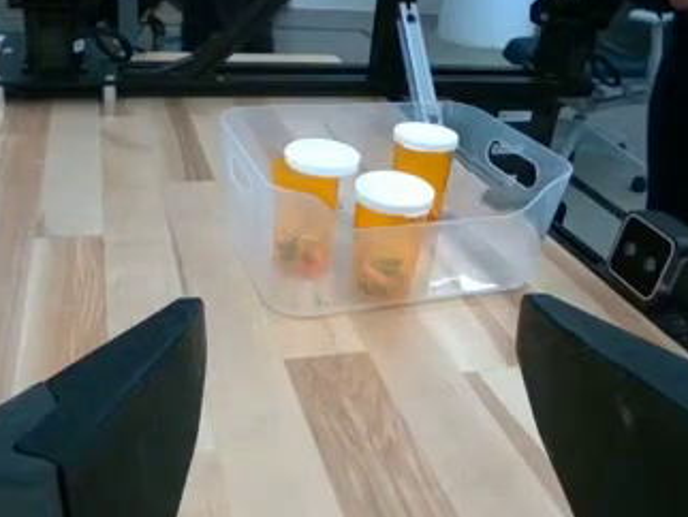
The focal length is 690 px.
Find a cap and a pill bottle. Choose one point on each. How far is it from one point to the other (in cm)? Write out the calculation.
Cap: pixel (426, 137), depth ≈ 43.5 cm
Pill bottle: pixel (394, 193), depth ≈ 39.6 cm
Offset across the image ≈ 4.4 cm
Depth offset = 43.5 - 39.6 = 3.9 cm
Total distance = √(offset across the image² + depth offset²) = √(4.4² + 3.9²) = 5.9 cm
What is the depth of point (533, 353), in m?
0.100
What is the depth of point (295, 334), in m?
0.389
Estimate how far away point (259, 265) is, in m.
0.417
